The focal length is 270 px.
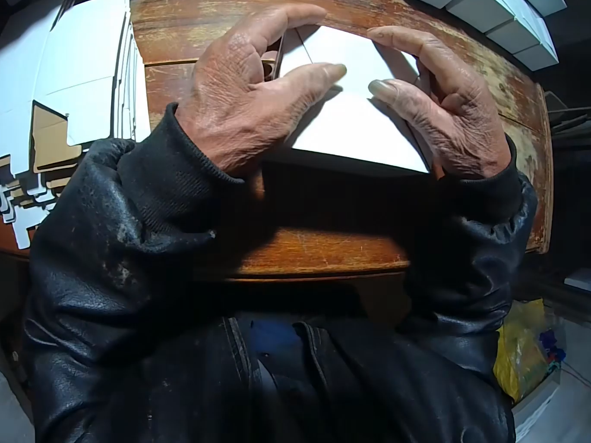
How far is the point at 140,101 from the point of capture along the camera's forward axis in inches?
7.56

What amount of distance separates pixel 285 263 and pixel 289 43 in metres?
0.183

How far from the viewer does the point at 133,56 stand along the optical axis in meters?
0.178

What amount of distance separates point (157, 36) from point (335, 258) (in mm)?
287

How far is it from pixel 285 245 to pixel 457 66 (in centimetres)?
20.1

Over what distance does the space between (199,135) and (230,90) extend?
0.087 ft

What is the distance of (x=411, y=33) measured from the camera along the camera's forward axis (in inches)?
5.06

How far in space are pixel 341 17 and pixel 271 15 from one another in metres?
0.175

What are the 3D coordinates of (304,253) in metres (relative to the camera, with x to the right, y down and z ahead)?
(0.009, 0.030, 0.246)

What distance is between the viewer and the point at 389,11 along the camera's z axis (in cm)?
24.2

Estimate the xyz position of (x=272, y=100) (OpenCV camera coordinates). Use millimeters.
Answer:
(-11, -61, 124)

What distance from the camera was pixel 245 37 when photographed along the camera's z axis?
0.359 ft

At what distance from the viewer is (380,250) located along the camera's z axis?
10.38 inches

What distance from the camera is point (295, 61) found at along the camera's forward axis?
0.146 m

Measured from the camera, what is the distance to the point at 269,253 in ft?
0.782

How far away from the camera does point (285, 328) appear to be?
32.6cm

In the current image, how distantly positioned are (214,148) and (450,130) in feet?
0.473

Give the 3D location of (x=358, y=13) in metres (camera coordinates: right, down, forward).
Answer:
(0.079, -0.239, 0.233)
